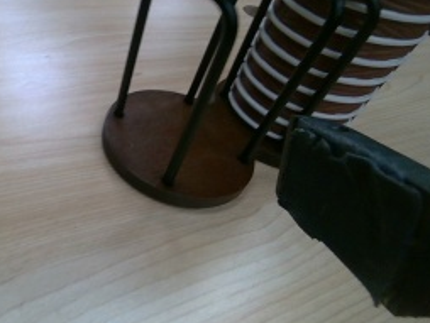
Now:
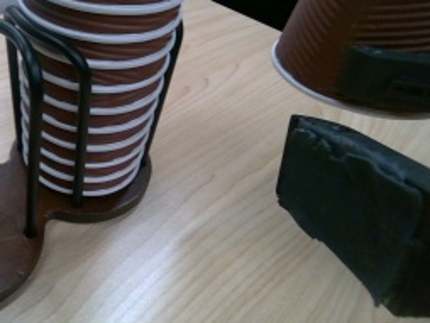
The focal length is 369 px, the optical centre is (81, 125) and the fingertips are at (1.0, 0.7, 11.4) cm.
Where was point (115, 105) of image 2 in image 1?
[373, 58]
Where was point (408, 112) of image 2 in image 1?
out of view
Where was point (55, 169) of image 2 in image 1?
[260, 105]
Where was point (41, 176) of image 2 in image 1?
[239, 108]
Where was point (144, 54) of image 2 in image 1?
[427, 13]
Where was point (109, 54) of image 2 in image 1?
[399, 6]
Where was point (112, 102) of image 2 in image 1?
[373, 54]
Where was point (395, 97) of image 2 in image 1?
out of view
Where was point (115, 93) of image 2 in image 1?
[380, 47]
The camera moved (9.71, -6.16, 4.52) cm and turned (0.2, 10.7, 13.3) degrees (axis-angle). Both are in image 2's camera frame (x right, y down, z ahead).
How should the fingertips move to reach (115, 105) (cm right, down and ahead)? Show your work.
Same point in image 1: (373, 58)
Lens distortion: small
Corrected for the turn = (373, 58) rotated by (-0.2, -10.7, -13.3) degrees = (255, 16)
Shift in x = 255 − 115 = 140 px
Pixels from centre = 255 − 81 = 174 px
Depth = (focal length × move right − pixels from centre × move ahead) ÷ shift = (369 × 9.71 − 174 × 4.52) ÷ 140 = (3582.99 − 786.48) ÷ 140 = 2796.51 ÷ 140 = 20.0 cm
Right of the camera = (x − centre x) × depth ÷ focal length = (115 − 81) × 20.0 ÷ 369 = 1.8 cm
Down from the camera = (y − centre y) × depth ÷ focal length = (105 − 125) × 20.0 ÷ 369 = -1.1 cm
From the fingertips = (right, down, depth) − fingertips = (1.8, -1.1, 20.0) − (1.0, 0.7, 11.4) = (0.8, -1.8, 8.6) cm
Between the fingers? no
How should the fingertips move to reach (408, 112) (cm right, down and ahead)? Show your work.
Same point in image 1: out of view, so can't triangulate
Depth by eye ≈ 16.7 cm
Right of the camera ≈ 15.0 cm
Down from the camera ≈ -0.6 cm
From the fingertips = (right, down, depth) − fingertips = (15.0, -0.6, 16.7) − (1.0, 0.7, 11.4) = (14.0, -1.3, 5.3) cm
Between the fingers? no
